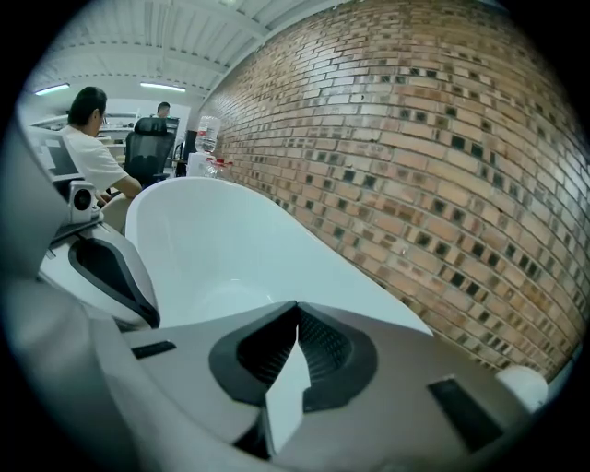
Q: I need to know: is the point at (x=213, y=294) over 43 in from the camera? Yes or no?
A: No
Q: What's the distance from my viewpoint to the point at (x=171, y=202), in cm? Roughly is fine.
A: 51 cm
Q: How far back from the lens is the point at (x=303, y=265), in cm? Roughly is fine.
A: 64 cm
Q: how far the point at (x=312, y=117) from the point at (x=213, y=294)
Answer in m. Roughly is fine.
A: 1.08 m
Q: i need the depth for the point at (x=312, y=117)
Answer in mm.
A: 599 mm
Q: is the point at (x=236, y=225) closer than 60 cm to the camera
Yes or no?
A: No
